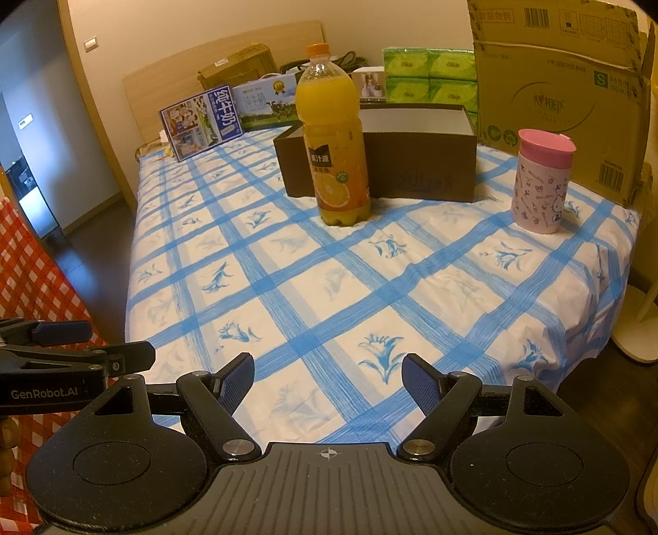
[INFO] d_depth(the spot at (344, 110), the spot at (526, 381)): 28.1 cm.
[INFO] sensor-to-spot at (237, 140) distance: 101.9 cm.
[INFO] viewer distance to the spot at (508, 282): 31.9 cm.
[INFO] the spot at (531, 259) observed depth: 33.4 cm.
[INFO] deeper object, the spot at (512, 142) vs the spot at (510, 299): The spot at (512, 142).
[INFO] true distance the spot at (531, 259) to the spot at (237, 140): 104.0 cm.
